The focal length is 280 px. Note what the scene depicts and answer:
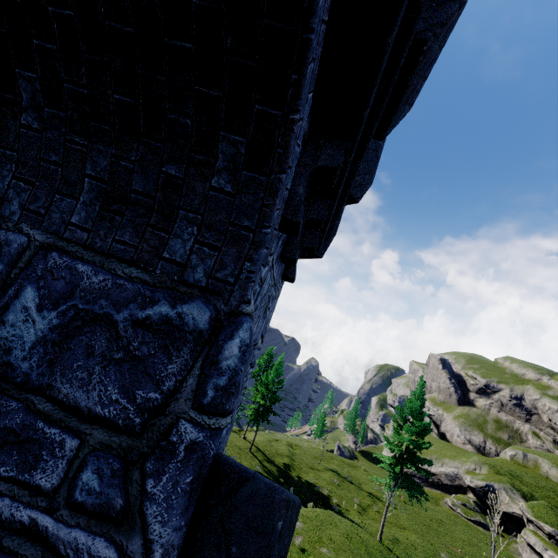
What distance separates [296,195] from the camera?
2.26 meters

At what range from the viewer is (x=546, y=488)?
4197cm

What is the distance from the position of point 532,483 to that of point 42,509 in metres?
65.2

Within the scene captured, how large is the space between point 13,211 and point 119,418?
154cm

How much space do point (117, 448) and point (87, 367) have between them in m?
0.48

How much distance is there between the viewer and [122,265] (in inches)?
69.2

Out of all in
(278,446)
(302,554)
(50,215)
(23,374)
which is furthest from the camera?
(278,446)

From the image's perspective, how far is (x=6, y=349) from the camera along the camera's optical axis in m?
1.66

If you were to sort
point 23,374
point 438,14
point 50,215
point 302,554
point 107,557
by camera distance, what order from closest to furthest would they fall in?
point 107,557 → point 23,374 → point 50,215 → point 438,14 → point 302,554

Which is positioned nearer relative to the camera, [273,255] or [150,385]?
[150,385]

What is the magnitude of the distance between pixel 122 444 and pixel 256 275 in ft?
3.95

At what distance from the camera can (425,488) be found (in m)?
48.8

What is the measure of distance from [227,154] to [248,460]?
40799mm

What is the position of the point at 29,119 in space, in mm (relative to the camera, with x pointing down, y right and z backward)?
(-1034, -1614, -1803)

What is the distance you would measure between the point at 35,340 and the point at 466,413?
83.7m

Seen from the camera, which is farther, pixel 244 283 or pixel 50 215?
pixel 50 215

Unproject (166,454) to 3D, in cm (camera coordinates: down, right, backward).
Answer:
(95, -61, -151)

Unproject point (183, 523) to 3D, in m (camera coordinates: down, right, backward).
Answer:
(1.32, -0.51, -1.50)

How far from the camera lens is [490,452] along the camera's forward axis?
2234 inches

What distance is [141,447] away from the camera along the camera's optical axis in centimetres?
152

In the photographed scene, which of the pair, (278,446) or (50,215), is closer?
(50,215)

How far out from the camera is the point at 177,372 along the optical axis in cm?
160

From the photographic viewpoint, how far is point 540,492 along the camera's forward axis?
136 ft
